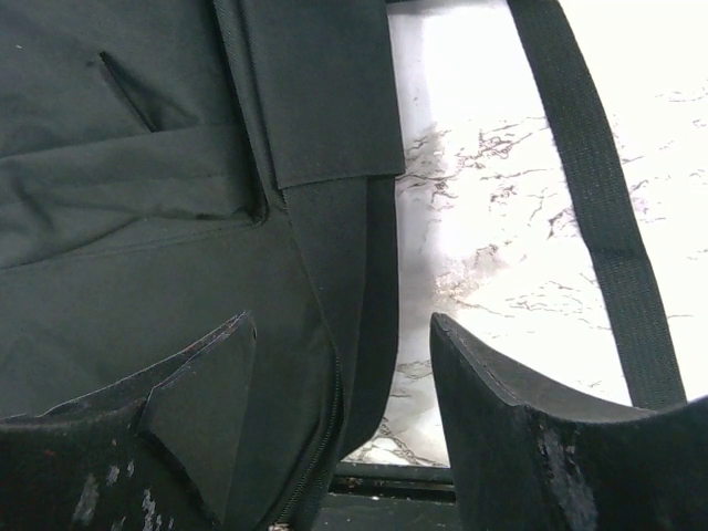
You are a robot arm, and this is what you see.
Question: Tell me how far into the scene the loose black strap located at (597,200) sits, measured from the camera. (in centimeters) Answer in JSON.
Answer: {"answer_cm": 21.7}

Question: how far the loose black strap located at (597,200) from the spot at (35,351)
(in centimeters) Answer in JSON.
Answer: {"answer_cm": 36.2}

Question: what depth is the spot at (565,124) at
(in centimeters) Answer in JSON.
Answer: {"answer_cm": 21.4}

